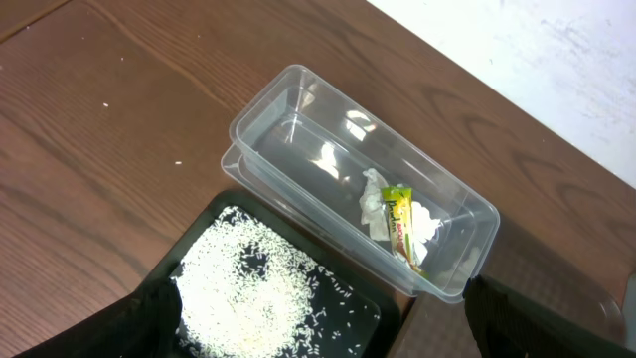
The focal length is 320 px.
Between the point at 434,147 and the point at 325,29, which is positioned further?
the point at 325,29

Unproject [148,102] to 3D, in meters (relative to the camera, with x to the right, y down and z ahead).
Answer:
(-0.243, -0.109, 0.454)

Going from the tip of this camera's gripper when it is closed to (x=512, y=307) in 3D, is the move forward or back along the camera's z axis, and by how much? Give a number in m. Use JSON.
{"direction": "back", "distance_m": 0.022}

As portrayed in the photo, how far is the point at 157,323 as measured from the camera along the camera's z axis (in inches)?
3.30

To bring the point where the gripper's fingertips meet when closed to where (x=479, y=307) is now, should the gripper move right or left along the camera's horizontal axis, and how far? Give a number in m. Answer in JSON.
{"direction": "right", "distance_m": 0.045}

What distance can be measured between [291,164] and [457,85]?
0.353 metres

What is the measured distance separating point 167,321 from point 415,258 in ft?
1.272

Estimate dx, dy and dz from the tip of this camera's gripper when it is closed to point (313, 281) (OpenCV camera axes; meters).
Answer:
(-0.008, 0.098, 0.320)

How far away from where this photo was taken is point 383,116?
53.1 centimetres

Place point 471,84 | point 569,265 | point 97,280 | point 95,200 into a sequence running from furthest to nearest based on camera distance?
point 471,84 > point 569,265 > point 95,200 > point 97,280

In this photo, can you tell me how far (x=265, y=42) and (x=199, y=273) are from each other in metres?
0.375

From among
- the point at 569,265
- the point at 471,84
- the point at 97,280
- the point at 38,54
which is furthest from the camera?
the point at 471,84

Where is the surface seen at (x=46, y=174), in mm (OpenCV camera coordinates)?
(-339, -6, 395)

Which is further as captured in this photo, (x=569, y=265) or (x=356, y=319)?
(x=569, y=265)

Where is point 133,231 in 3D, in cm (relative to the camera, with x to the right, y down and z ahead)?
(-22.9, 6.3, 39.4)

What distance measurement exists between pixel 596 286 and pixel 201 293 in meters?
0.584

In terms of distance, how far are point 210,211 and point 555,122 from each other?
616 millimetres

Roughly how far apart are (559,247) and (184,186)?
1.912 ft

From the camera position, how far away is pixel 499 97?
1.971ft

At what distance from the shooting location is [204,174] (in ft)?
1.430

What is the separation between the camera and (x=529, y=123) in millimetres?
594

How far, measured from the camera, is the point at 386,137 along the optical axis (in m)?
0.407

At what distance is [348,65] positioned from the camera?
1.813 ft

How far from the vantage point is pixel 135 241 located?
1.282ft

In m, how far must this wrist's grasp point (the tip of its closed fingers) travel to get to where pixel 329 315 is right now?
0.339

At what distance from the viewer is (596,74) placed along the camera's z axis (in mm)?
490

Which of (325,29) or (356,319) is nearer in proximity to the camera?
(356,319)
